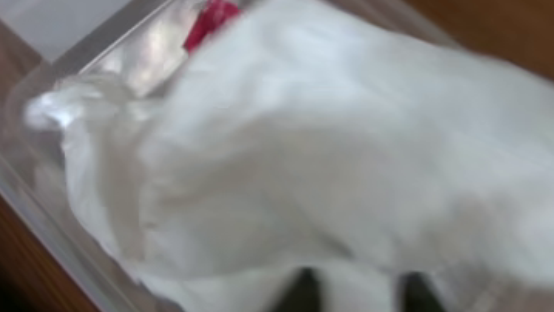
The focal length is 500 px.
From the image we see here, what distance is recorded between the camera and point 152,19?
373 mm

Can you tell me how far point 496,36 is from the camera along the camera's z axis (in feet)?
1.13

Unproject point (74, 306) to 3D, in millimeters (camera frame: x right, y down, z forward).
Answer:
(-115, 87, 323)

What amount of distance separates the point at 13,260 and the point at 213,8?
203mm

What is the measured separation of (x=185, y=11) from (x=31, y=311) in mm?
213

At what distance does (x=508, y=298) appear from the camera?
0.28 metres

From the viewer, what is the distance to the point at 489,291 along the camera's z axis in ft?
0.94

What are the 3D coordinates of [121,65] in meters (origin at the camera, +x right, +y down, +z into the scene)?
(-0.105, -0.063, 0.363)

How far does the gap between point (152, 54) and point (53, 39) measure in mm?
60

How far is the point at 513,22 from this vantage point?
0.34m

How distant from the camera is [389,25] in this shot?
0.847ft

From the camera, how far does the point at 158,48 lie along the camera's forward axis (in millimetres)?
364

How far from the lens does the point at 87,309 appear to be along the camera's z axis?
0.32m

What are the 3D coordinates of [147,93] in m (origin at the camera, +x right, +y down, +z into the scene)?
(-0.085, -0.043, 0.354)

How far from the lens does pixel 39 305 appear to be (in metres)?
0.33
